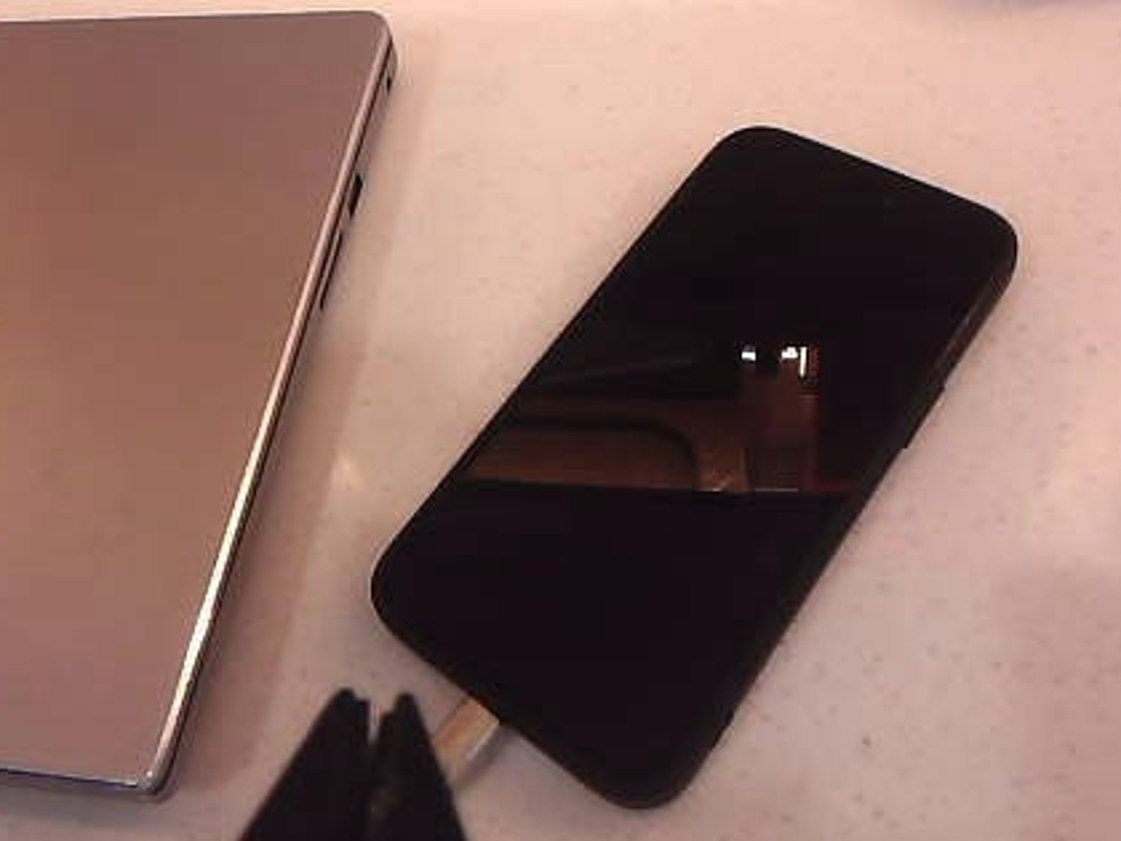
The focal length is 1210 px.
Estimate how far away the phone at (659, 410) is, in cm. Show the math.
Physical size ≈ 8.0 cm
Edges: (556, 342), (843, 533)
Size in the image = √((843 - 556)² + (533 - 342)²) = 345 px
Distance from the camera = focal length · physical size / size in the image = 1210 · 8.0 / 345 = 28.1 cm
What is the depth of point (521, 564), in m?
0.263
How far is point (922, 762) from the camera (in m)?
0.235
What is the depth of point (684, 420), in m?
0.277
